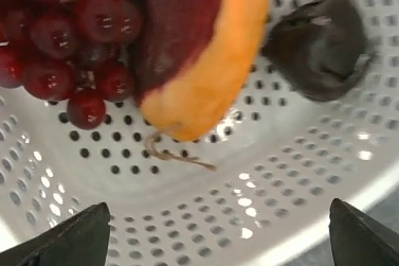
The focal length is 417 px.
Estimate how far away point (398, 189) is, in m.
0.33
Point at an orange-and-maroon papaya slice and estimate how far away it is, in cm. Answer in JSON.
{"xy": [196, 1], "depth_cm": 22.3}
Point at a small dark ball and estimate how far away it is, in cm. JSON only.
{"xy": [317, 47], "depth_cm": 22.2}
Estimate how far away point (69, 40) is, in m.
0.18
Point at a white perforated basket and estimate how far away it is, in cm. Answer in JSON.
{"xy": [302, 245], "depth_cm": 21.2}
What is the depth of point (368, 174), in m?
0.22
